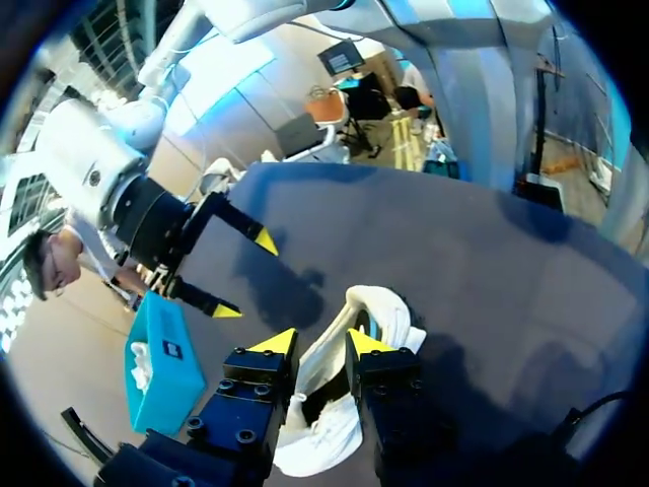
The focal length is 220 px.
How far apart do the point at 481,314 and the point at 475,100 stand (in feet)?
1.66

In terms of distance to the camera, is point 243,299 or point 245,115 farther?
point 245,115

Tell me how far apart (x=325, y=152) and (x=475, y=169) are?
112.9 centimetres

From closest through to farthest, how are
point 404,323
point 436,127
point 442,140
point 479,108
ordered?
point 404,323, point 479,108, point 442,140, point 436,127

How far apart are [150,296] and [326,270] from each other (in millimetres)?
576

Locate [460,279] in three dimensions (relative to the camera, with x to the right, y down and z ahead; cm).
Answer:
(18.7, 4.3, 24.6)

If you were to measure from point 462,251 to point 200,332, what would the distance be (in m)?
0.62

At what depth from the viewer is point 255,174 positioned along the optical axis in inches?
33.07

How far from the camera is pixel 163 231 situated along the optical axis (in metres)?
0.16

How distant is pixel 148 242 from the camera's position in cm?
15.5

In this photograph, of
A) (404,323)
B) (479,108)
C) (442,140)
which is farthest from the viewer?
(442,140)

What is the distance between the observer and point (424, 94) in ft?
4.17

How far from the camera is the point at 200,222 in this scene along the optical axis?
0.20m

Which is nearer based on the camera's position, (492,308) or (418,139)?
(492,308)

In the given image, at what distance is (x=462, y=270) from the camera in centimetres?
25.0

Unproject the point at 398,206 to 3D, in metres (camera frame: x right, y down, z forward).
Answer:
(0.136, -0.076, 0.368)

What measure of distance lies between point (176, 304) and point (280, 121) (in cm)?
177.2

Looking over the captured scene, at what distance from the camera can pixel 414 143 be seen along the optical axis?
1.60 m

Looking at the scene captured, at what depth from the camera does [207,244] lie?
73.8 centimetres

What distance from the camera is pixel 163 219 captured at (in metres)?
0.16

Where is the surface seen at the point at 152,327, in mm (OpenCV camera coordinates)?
(-440, 204, 396)

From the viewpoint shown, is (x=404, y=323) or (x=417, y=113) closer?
(x=404, y=323)

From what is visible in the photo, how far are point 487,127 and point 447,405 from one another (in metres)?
0.62
